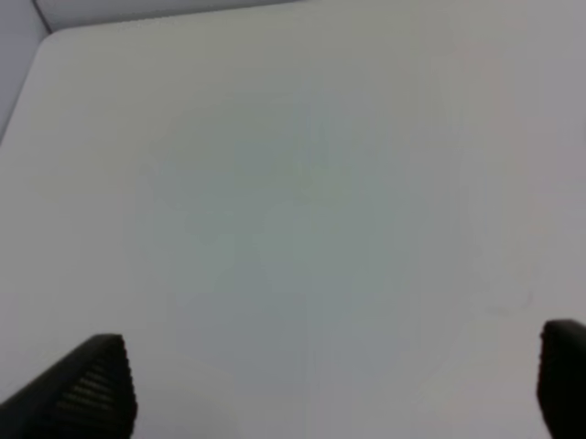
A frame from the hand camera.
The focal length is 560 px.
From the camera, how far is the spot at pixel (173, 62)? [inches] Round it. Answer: It's 18 in away.
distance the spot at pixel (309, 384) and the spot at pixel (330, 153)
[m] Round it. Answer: About 0.16 m.
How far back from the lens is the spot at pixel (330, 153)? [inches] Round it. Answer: Close to 15 in.
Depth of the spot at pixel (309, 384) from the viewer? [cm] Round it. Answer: Estimated at 28 cm.
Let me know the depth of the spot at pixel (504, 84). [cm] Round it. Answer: I'd estimate 39 cm.
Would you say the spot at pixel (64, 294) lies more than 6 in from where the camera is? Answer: Yes
